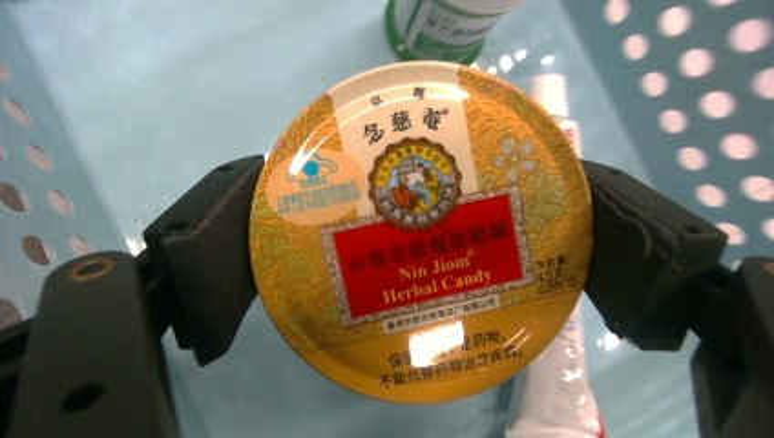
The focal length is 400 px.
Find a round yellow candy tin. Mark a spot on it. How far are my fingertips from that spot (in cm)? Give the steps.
Where the fingertips would meet: at (404, 201), depth ~ 10.8 cm
Round yellow candy tin: at (420, 216), depth ~ 7.8 cm
Ahead = object depth - fingertip depth = 7.8 - 10.8 = -3.0 cm
Right of the fingertips ~ 0.2 cm
Down from the fingertips ~ 0.4 cm
Total distance = sqrt(ahead**2 + right**2 + down**2) = sqrt((-3.0)**2 + 0.2**2 + 0.4**2) = 3.0 cm
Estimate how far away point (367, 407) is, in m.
0.14
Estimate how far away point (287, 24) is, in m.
0.15
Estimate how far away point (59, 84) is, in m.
0.14
